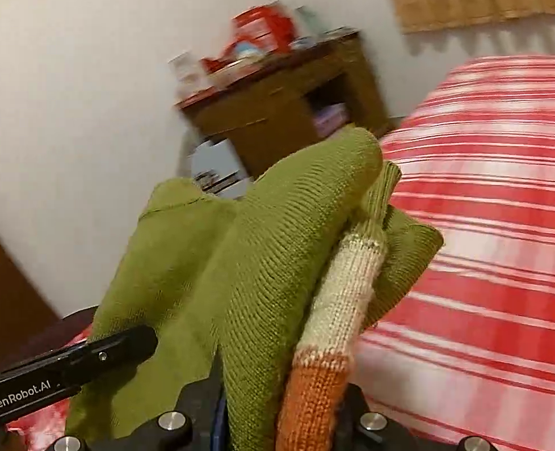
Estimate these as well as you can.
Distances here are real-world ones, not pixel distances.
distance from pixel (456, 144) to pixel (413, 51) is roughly 1.76 meters
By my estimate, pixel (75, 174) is 1.42 meters from the camera.
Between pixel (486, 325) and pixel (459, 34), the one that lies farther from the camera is pixel (459, 34).
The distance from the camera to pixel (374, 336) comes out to 0.26 meters.
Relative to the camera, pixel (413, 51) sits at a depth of 1.85 meters.
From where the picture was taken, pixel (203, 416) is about 0.08 meters away.
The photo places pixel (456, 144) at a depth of 0.49 meters.
